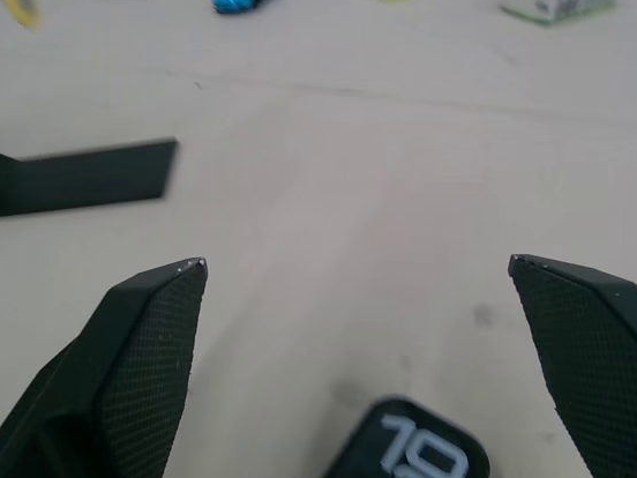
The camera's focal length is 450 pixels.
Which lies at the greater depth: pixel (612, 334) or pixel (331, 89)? My answer is pixel (331, 89).
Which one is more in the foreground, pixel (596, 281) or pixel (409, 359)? Pixel (596, 281) is nearer.
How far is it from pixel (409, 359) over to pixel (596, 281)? About 75 millimetres, straight-line.
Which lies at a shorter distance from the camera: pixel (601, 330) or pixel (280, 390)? Going with pixel (601, 330).
